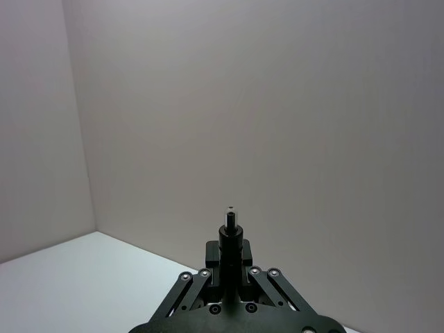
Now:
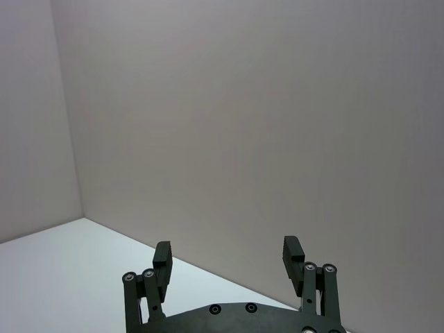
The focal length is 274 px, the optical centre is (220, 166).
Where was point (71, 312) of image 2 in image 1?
[91, 317]
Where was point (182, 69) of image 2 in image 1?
[187, 92]
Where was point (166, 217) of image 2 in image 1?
[176, 227]
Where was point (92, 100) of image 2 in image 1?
[105, 121]
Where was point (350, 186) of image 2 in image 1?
[341, 192]
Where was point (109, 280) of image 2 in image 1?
[123, 288]
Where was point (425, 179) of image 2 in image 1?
[405, 183]
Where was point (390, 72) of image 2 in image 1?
[369, 91]
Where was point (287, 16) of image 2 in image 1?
[279, 45]
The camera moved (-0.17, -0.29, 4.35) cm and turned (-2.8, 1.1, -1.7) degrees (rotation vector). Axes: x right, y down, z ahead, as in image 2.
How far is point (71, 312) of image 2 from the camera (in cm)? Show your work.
In image 1: (91, 317)
Lens distortion: small
With the camera's turn undone = (91, 317) rotated by (2.8, -1.1, 1.7) degrees = (84, 297)
Parallax in y = 297 − 312 = -15 px
Pixels from centre = 297 − 166 = 131 px
Depth = (focal length × move down − pixels from centre × move ahead) ÷ parallax = (274 × (-0.29) − 131 × 4.35) ÷ (-15) = (-79.46 − 569.85) ÷ (-15) = -649.31 ÷ (-15) = 43.3 cm
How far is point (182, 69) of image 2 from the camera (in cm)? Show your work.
In image 1: (187, 92)
Lens distortion: small
With the camera's turn undone = (187, 92) rotated by (2.8, -1.1, 1.7) degrees = (184, 76)
Parallax in y = 76 − 69 = 7 px, too small to triangulate
Depth ≈ 46.3 cm
